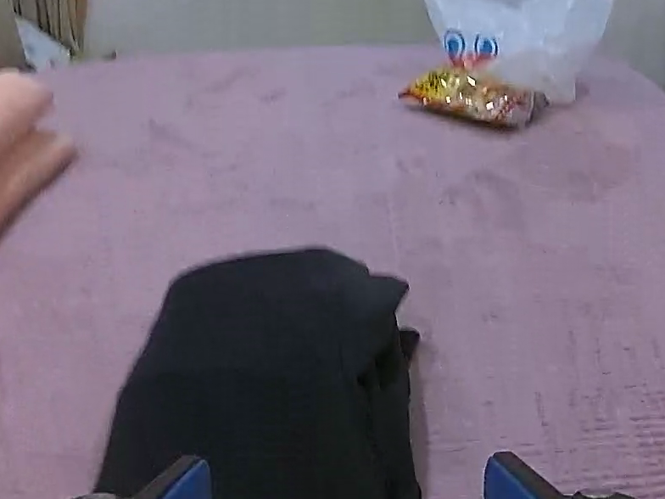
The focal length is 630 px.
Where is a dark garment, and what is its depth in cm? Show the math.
Position in the image: (271, 365)
Edges: (108, 442), (408, 419)
Span in the image = sqrt((408 - 108)^2 + (442 - 419)^2) = 301 px
Actual span: about 25.1 cm
Distance = focal length * actual span / span in the image = 630 * 25.1 / 301 = 52.5 cm
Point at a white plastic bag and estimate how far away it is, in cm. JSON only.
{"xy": [535, 36], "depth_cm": 124.1}
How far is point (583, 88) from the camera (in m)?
1.386
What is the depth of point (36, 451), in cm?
52.7
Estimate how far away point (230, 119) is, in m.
1.203
